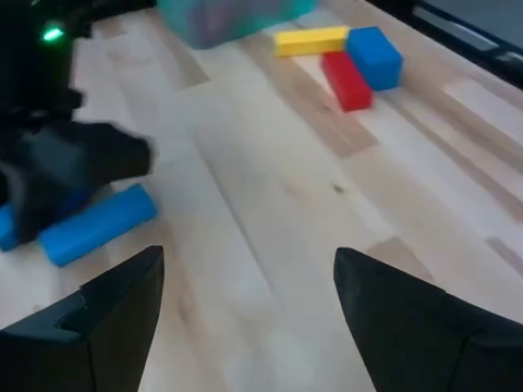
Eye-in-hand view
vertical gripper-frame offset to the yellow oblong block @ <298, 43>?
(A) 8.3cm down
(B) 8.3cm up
B
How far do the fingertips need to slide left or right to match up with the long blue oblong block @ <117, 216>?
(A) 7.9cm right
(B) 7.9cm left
B
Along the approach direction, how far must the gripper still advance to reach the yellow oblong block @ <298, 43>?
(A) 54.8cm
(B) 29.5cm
B
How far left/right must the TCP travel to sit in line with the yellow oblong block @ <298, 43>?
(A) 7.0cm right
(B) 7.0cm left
A
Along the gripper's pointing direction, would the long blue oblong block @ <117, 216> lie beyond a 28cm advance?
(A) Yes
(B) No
B
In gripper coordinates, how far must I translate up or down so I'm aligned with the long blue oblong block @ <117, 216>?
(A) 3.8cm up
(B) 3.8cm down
B
